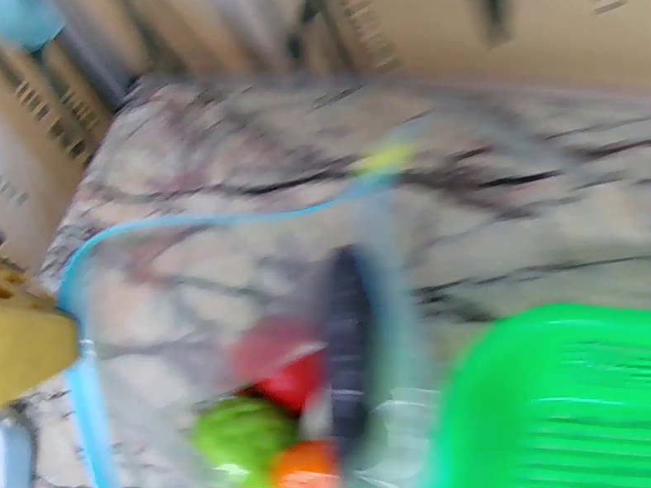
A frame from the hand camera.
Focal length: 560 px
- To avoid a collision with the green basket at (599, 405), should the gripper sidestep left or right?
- Left.
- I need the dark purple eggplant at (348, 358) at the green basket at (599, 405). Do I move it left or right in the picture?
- Right.
